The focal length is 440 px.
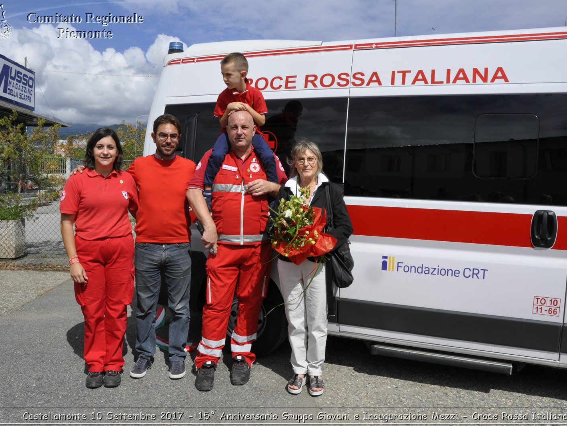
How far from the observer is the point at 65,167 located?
9167 millimetres

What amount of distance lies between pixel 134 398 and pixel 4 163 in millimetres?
6203

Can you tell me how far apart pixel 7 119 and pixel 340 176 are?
683 cm

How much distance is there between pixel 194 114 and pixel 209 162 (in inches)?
34.3

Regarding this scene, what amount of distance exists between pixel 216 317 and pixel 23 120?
1760cm

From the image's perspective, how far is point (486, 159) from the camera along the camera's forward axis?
3.10 m

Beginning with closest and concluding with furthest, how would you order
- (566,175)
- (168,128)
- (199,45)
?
(566,175) → (168,128) → (199,45)

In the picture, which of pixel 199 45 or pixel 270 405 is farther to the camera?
pixel 199 45

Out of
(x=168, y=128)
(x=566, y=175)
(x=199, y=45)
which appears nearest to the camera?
(x=566, y=175)

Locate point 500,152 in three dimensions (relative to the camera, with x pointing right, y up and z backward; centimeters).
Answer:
(153, 43, -306)

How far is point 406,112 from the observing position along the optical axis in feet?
10.9

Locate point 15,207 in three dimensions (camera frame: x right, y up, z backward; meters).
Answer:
(-4.62, 0.10, -7.74)

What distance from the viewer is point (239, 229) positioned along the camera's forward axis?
3374mm

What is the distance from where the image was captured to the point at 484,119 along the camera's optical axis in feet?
10.3

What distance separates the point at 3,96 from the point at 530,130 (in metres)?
16.8

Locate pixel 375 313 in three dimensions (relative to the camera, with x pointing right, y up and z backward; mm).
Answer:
(713, -780, -3392)

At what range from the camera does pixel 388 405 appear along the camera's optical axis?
321 centimetres

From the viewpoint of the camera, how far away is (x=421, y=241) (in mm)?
3256

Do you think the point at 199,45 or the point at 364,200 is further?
the point at 199,45

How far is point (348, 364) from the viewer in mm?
3909

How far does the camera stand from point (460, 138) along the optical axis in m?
3.19

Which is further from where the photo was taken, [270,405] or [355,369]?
[355,369]

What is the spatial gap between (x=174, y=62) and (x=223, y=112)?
3.37 ft
